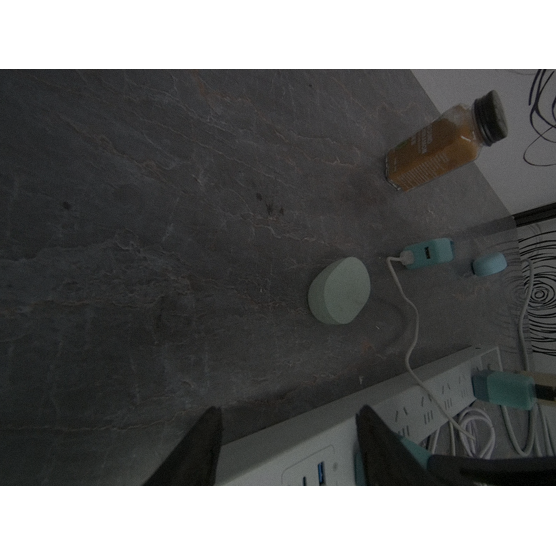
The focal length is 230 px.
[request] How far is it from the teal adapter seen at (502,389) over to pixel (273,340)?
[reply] 10.4 inches.
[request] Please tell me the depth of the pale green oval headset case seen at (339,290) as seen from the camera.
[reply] 6.8 inches.
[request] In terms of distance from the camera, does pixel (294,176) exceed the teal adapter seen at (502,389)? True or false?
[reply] False.
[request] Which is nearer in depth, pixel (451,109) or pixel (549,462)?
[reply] Pixel (549,462).
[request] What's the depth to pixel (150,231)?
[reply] 5.4 inches.
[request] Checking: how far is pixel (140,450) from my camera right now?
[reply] 4.7 inches.
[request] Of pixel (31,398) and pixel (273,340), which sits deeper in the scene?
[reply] Pixel (273,340).
